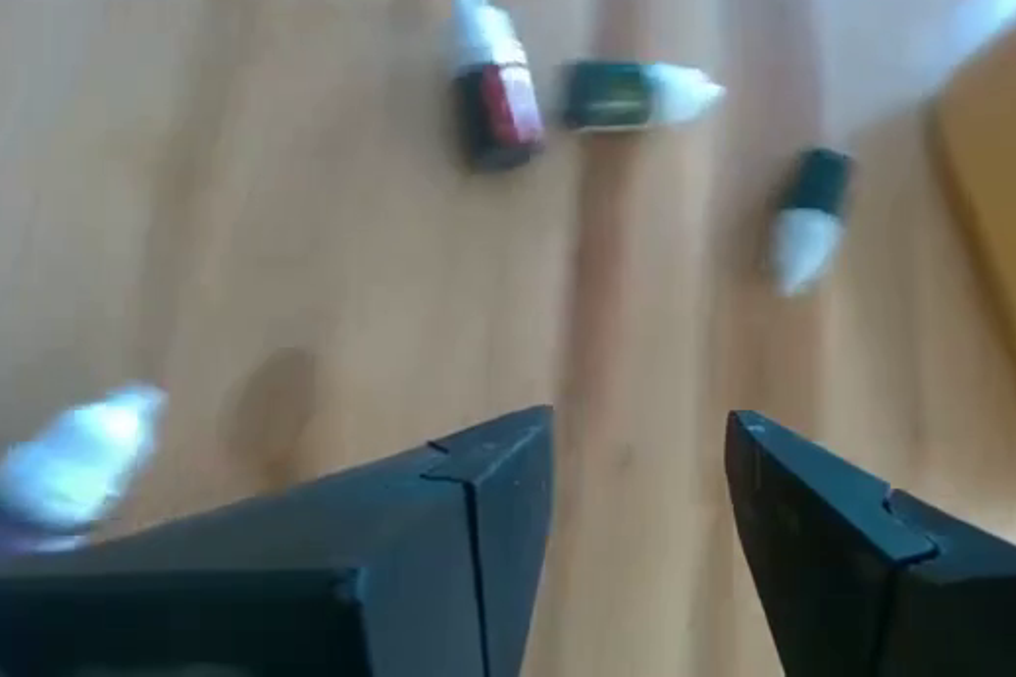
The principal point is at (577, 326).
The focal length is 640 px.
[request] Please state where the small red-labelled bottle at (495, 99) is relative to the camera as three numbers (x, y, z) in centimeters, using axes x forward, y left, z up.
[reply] (16.2, 2.3, 5.8)
